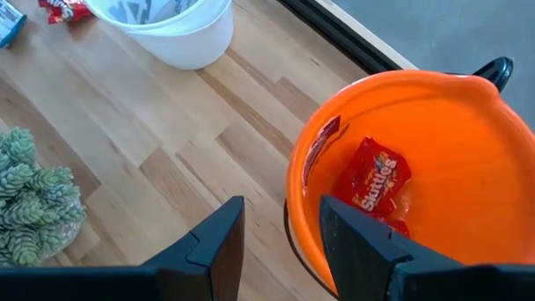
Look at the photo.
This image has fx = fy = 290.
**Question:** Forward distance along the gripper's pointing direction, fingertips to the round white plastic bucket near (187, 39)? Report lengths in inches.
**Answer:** about 7.9 in

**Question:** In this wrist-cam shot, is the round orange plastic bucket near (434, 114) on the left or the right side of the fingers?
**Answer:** right

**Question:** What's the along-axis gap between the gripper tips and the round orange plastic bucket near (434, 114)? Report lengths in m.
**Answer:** about 0.123 m

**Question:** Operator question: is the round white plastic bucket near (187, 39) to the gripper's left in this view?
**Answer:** yes

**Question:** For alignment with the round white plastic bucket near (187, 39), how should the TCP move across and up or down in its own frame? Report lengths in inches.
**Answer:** 3.2 in left, 2.6 in up

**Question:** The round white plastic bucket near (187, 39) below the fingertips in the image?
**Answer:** no

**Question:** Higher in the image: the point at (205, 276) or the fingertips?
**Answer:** the fingertips

